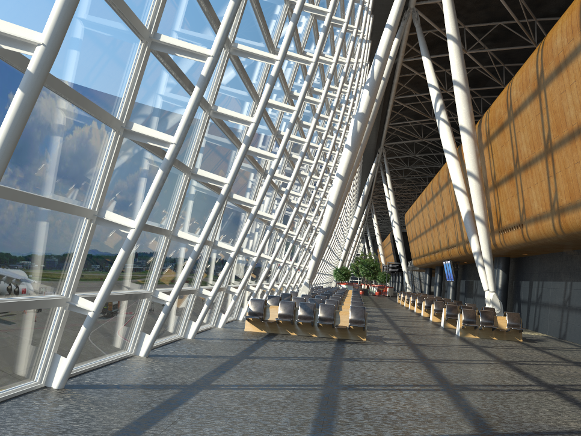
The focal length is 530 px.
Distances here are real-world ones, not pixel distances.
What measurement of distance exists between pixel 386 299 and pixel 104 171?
1577 inches

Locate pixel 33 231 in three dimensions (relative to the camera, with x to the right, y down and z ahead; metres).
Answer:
(-2.67, 0.15, 5.54)

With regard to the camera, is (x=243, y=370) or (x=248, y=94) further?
(x=248, y=94)

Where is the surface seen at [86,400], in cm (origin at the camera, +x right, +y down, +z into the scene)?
(-233, 208, 585)

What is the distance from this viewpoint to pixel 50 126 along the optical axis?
5.37 m

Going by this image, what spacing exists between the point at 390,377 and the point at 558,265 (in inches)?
514

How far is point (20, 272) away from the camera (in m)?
5.48

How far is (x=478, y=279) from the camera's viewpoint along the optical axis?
30.7m

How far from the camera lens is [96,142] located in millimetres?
6259

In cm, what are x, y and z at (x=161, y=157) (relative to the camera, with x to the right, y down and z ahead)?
(-189, -88, 793)

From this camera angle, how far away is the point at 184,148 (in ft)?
29.2

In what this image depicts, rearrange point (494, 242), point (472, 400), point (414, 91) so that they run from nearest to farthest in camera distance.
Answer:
point (472, 400), point (494, 242), point (414, 91)

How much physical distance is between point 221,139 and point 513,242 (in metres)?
12.4

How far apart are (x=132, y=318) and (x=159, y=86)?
3.79 metres

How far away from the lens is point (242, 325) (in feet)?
50.8

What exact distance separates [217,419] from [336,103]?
13.5 m

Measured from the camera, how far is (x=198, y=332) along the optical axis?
12867 mm

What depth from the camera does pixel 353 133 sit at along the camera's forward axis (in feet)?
68.2

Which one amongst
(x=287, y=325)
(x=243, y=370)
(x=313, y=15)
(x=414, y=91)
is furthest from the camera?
(x=414, y=91)

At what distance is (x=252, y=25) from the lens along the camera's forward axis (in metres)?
10.5

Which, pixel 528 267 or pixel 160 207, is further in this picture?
pixel 528 267

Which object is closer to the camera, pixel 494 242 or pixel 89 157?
pixel 89 157

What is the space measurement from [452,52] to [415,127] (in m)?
35.5
